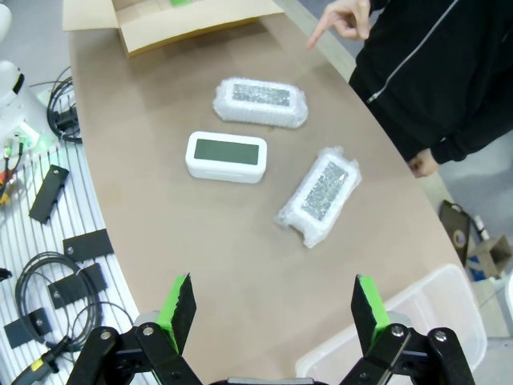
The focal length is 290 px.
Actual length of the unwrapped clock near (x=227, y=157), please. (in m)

0.14

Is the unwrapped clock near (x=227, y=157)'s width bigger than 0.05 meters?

yes

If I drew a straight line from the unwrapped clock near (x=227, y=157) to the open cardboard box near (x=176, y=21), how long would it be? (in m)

0.32

